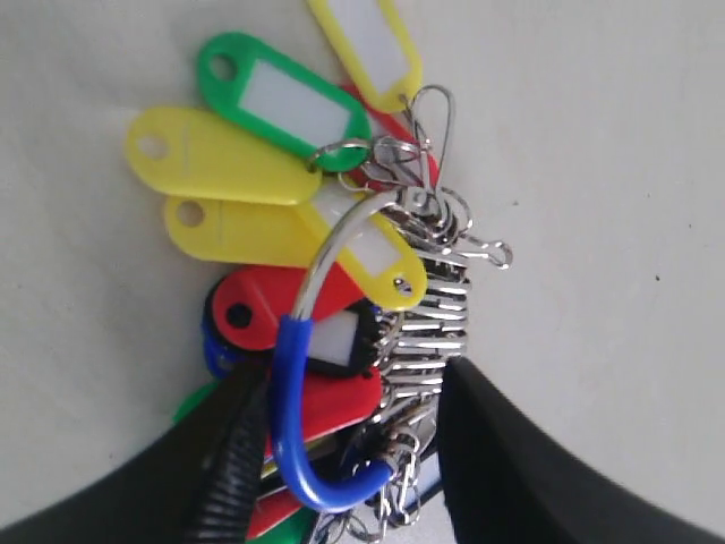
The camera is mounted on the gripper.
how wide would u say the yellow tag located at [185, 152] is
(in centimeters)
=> about 1.8 centimeters
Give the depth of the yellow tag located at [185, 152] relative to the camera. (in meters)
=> about 0.123 meters
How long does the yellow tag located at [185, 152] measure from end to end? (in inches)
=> about 1.6 inches
